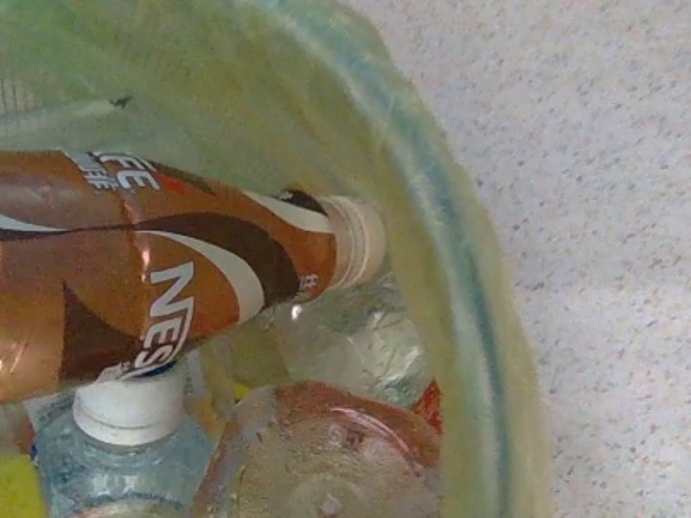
estimated depth of the brown-labelled bottle located at (84, 284): 0.140 m
Distance (the white-capped bottle located at (115, 494), the brown-labelled bottle located at (84, 284)): 0.073 m
the spot at (490, 57) depth from viewpoint: 0.438 m
foreground pick, the white-capped bottle located at (115, 494) vs the spot at (466, 146): the white-capped bottle located at (115, 494)
